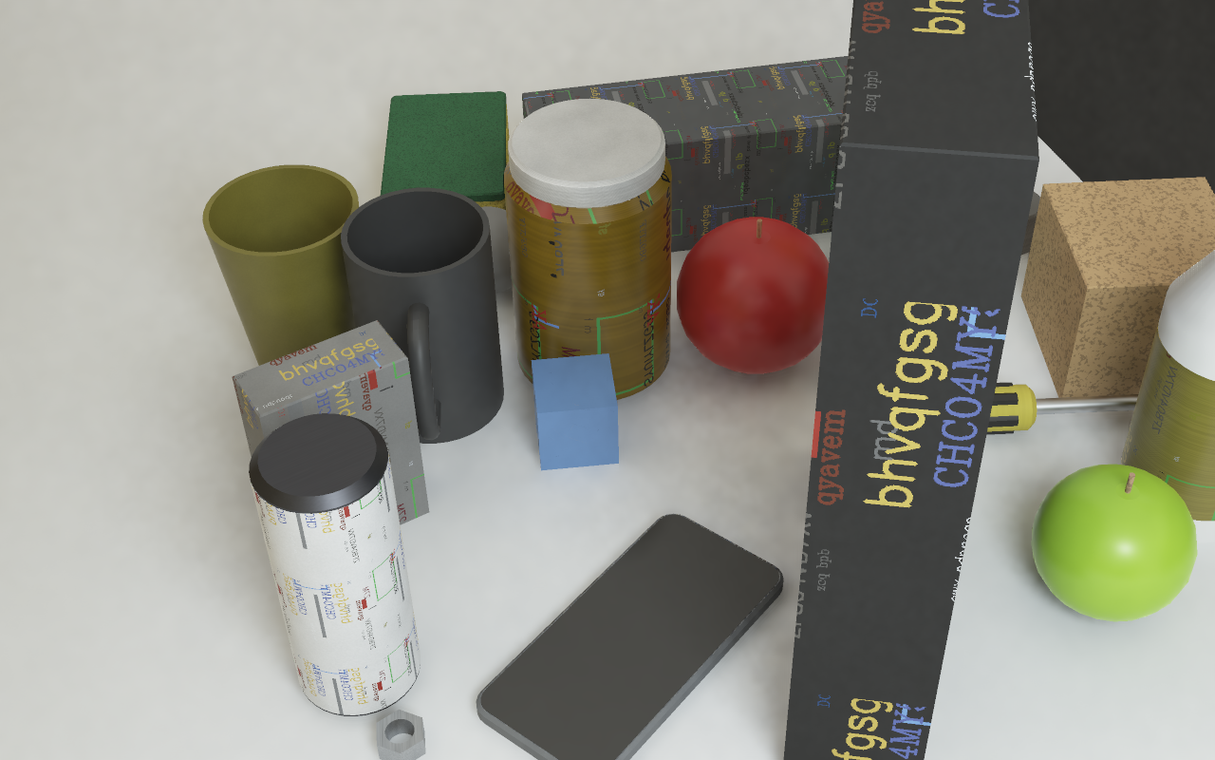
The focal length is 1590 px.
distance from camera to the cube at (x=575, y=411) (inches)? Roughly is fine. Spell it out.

Thirty inches.

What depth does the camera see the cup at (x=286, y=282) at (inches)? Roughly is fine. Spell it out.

Thirty-one inches.

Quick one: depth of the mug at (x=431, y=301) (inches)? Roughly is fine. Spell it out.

Twenty-nine inches.

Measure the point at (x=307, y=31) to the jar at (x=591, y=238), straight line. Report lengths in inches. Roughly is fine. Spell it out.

Eighteen inches.

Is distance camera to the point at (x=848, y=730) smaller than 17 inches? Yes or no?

No.

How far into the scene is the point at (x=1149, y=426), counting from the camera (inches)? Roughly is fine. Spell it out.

Twenty-eight inches.

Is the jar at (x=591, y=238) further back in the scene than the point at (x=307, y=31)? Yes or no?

No.

